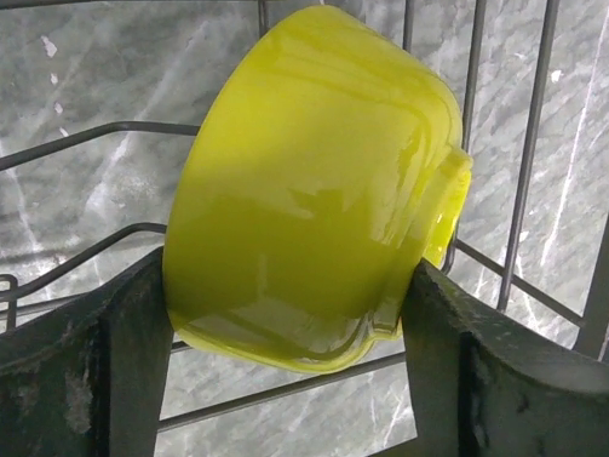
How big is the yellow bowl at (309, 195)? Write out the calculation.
Physical size ≈ 8.7 cm
Edge pixels: (239, 356), (394, 45)
Apparent size = √((394 - 239)² + (356 - 45)²) = 347 px
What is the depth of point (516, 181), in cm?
29.3
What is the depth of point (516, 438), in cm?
6.3
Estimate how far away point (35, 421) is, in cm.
7.0
